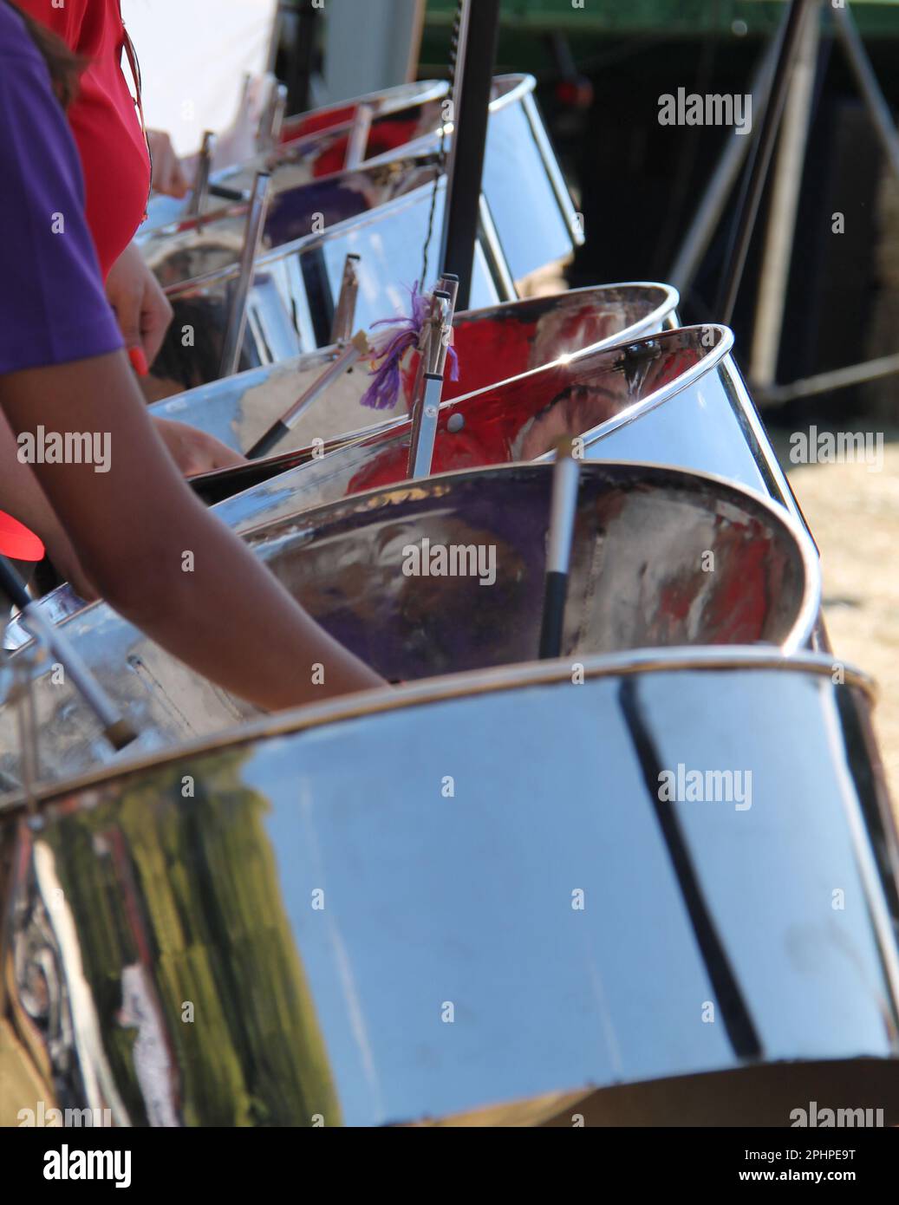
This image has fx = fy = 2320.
- camera-to-steel drum rim at pixel (593, 466) distance (feet): 6
- depth at the steel drum at pixel (537, 413) (feet): 8
- camera range to the purple tassel (feet): 7
- distance camera to the surface at (690, 807) (feet): 5
- the surface at (841, 890) camera range (feet): 5
- camera depth of the surface at (41, 986) (feet): 5
